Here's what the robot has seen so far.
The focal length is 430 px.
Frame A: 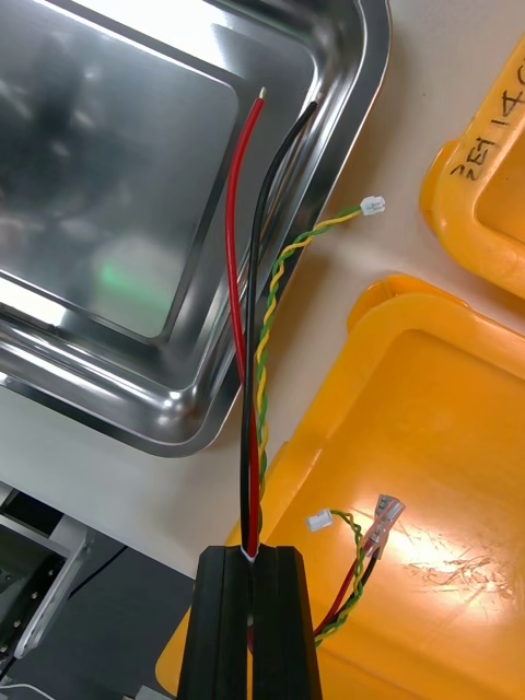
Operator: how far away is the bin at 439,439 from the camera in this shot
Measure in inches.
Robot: 10.0
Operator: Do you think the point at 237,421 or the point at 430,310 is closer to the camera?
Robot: point at 430,310
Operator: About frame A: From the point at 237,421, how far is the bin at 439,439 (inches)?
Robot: 4.8
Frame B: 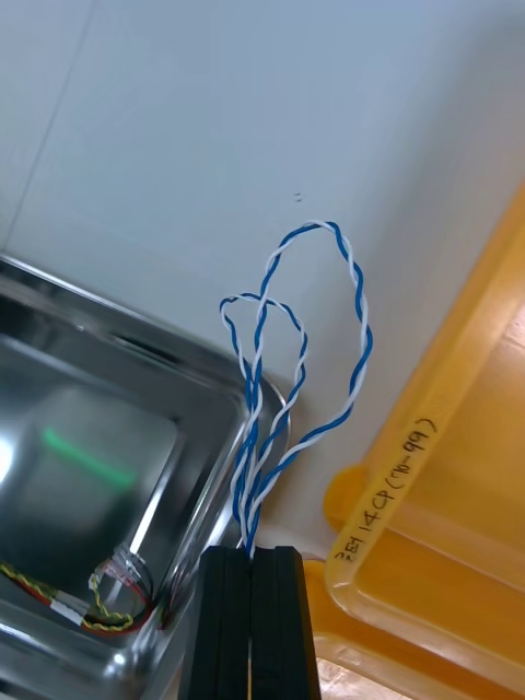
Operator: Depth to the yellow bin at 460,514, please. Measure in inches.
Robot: 10.3
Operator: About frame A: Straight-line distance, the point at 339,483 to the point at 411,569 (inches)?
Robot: 3.4
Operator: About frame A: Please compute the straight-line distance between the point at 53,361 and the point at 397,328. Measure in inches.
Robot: 8.3
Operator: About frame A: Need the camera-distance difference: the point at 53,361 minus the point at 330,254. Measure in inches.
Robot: 1.7
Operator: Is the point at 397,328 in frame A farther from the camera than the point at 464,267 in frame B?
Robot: No.
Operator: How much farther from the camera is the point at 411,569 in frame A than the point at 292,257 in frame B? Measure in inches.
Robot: 2.1
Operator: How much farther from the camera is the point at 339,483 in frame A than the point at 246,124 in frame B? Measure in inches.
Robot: 2.0
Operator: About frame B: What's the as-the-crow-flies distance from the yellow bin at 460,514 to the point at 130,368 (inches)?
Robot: 8.6
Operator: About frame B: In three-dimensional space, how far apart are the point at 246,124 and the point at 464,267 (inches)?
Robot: 5.6
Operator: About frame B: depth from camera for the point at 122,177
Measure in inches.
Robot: 9.3
